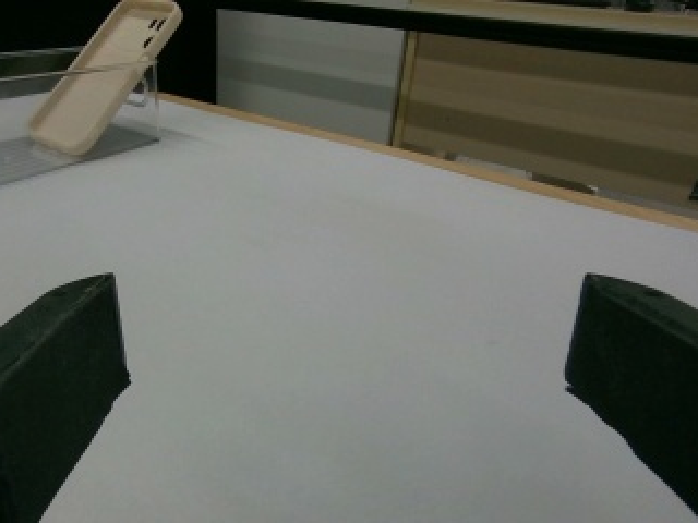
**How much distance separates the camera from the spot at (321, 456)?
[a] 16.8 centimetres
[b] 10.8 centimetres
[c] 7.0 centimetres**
[a] 16.8 centimetres

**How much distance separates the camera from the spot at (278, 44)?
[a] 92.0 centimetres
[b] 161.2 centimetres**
[b] 161.2 centimetres

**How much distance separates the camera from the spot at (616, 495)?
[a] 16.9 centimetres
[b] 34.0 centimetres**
[a] 16.9 centimetres

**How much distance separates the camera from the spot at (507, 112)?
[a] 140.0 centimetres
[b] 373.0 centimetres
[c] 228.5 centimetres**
[a] 140.0 centimetres

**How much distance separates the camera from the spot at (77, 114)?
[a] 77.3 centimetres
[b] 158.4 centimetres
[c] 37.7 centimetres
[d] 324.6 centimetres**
[c] 37.7 centimetres

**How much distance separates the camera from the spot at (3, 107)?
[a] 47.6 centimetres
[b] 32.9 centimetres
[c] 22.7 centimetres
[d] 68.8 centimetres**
[b] 32.9 centimetres

